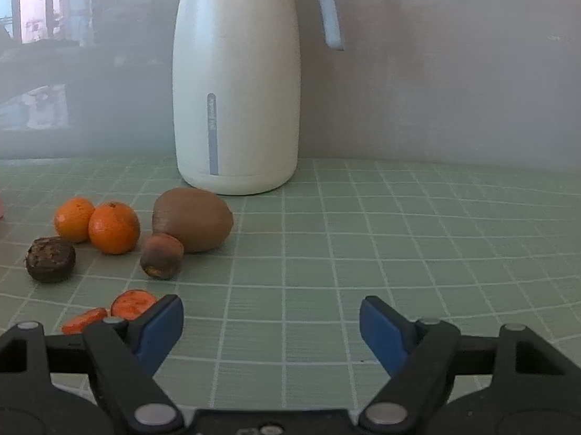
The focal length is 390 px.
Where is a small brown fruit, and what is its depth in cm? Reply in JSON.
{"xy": [163, 252], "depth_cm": 26.2}
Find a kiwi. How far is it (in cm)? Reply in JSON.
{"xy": [195, 216], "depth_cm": 28.3}
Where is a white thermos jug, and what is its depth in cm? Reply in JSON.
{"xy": [235, 41], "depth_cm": 32.1}
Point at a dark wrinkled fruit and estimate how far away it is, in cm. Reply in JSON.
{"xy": [51, 257], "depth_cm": 25.4}
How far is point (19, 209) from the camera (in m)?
0.36
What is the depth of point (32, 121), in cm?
49.1
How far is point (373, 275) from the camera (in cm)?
28.1
